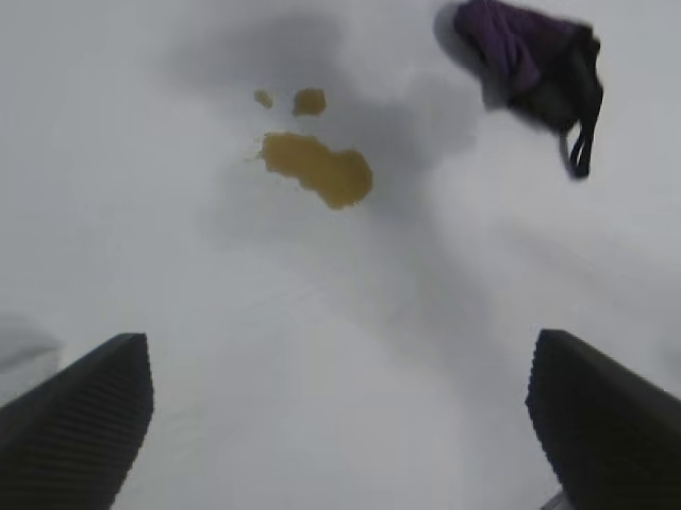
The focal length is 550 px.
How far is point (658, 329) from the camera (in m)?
0.43
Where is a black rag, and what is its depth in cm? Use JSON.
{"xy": [537, 64], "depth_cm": 36.3}
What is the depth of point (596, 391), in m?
0.10
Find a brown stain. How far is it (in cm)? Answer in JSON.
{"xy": [317, 169], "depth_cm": 34.7}
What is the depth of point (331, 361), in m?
0.34
